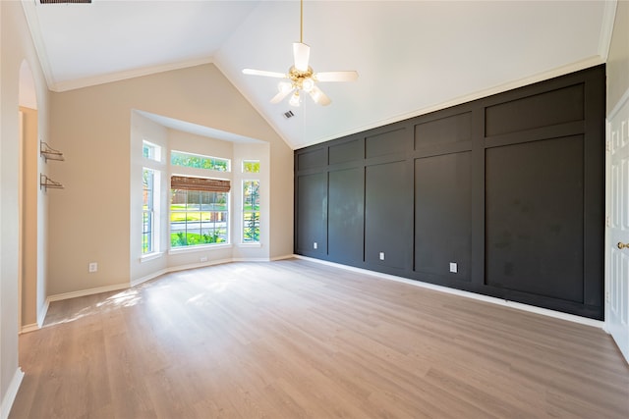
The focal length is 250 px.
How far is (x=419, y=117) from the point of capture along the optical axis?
418cm

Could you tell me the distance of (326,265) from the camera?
18.4 feet

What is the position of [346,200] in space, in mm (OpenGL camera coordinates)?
(672, 186, -5367)

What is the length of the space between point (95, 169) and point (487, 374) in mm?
5232

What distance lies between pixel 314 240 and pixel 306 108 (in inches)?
116

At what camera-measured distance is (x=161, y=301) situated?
3.41 m

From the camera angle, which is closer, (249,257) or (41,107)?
(41,107)

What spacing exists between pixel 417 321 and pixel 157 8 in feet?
15.1

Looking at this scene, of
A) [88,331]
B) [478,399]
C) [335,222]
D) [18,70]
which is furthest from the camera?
[335,222]

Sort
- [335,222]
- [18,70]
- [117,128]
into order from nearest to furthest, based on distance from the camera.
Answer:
[18,70]
[117,128]
[335,222]

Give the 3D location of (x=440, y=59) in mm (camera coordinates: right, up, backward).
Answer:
(1654, 1969, -3338)

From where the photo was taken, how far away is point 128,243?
13.2ft

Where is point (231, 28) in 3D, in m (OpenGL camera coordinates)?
(-1.35, 2.93, -4.14)

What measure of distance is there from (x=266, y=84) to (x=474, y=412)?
5.39 meters

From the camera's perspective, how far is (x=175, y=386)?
5.87 feet

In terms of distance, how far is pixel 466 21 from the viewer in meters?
2.88

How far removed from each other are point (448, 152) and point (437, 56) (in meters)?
1.32

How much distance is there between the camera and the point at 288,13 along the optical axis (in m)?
3.66

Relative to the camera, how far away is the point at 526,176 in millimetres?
3201

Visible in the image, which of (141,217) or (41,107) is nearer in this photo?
(41,107)

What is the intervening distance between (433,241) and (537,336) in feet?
5.60

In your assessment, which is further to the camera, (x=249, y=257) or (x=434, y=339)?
(x=249, y=257)

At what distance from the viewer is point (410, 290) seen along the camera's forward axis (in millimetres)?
3908
